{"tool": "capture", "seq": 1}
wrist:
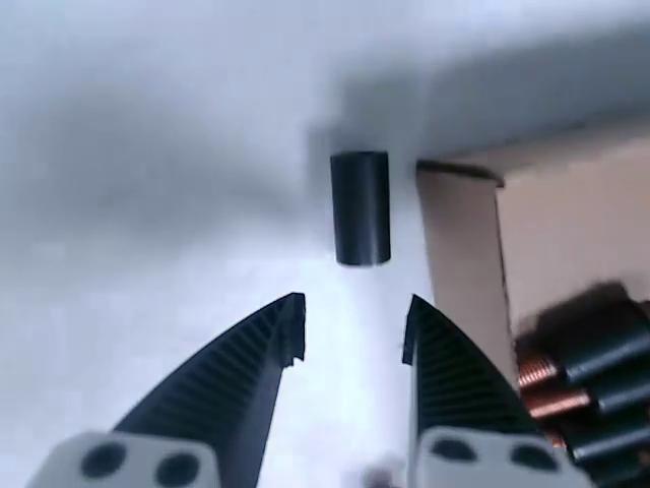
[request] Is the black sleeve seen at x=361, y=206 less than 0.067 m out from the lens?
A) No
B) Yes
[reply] A
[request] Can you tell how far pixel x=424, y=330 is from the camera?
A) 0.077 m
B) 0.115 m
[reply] B
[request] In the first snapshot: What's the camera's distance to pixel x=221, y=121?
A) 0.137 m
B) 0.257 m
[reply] A
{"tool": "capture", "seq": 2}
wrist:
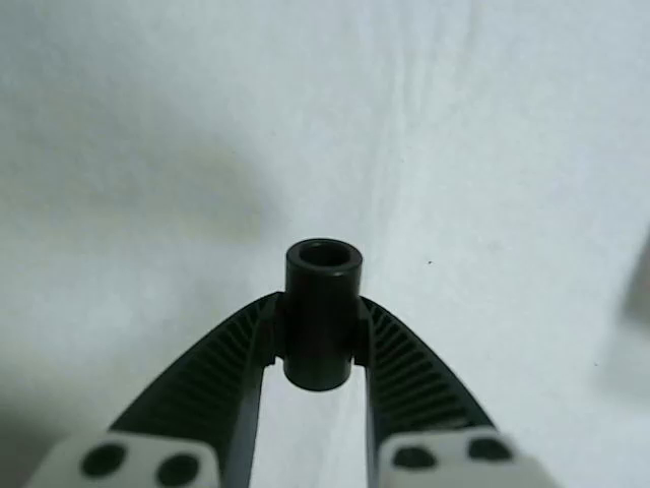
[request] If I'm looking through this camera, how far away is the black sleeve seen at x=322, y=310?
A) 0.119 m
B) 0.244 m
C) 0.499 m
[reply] A
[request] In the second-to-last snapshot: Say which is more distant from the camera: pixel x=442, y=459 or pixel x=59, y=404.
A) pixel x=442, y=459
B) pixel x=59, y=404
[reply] B
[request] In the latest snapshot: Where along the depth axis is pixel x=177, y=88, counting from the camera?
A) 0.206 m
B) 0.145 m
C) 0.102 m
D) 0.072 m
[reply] B
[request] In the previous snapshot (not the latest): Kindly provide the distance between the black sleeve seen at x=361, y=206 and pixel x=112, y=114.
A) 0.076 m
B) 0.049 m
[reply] A
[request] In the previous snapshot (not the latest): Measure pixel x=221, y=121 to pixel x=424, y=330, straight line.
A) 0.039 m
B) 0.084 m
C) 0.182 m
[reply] B
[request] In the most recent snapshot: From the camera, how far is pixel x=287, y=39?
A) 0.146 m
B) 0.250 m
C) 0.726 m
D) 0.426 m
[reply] A
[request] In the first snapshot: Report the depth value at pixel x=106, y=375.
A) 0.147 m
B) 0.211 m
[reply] A
